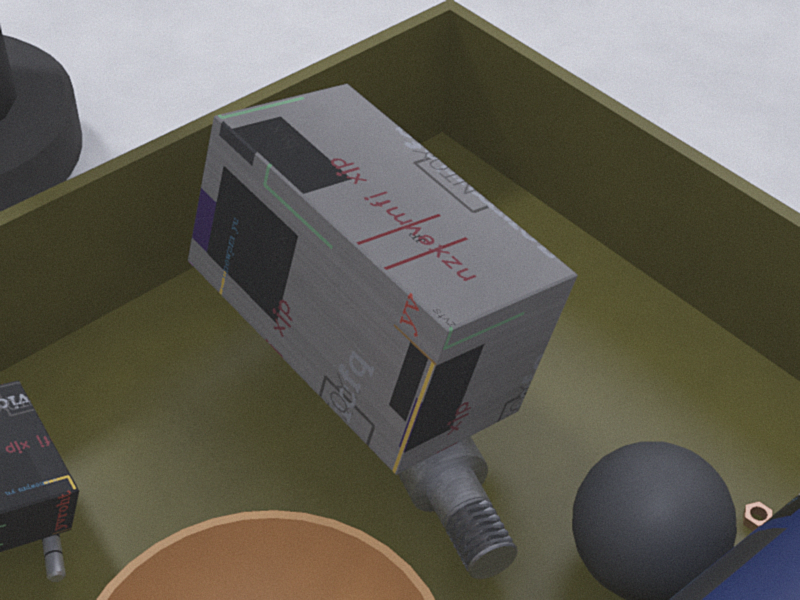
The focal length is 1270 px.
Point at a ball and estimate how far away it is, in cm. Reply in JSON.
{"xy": [652, 520], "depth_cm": 41.8}
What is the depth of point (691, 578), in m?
0.42
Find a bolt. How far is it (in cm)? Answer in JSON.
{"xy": [462, 507], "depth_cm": 45.2}
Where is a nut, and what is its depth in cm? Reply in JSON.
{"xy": [757, 510], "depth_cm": 48.1}
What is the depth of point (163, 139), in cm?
51.9
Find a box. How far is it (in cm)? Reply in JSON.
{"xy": [374, 271], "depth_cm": 42.0}
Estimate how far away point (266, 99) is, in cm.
54.1
